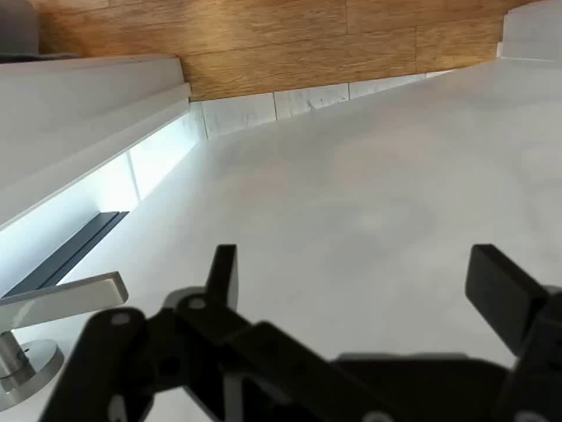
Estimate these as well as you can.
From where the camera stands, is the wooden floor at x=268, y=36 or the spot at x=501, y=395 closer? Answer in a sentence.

Measured from the camera, the closer of the wooden floor at x=268, y=36 and the spot at x=501, y=395 is the spot at x=501, y=395.

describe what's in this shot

A black gripper in front of a large pale surface, with a metal lever handle at the left and brown wood planks along the top.

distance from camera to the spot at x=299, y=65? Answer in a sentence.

From the viewpoint of this photo, the spot at x=299, y=65 is 1.111 m away.

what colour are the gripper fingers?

black

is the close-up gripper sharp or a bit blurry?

a bit blurry

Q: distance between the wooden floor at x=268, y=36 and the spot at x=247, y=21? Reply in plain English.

Straight-line distance, the wooden floor at x=268, y=36 to the spot at x=247, y=21: 0.062 m.

